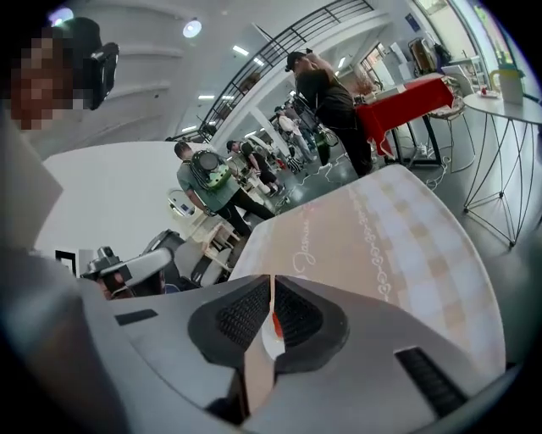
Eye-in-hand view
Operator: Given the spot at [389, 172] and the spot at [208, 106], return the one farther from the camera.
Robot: spot at [208, 106]
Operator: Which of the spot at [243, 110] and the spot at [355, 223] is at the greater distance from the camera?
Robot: spot at [243, 110]
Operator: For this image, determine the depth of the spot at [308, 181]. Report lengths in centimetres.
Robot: 228
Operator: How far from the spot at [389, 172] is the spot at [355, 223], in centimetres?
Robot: 19
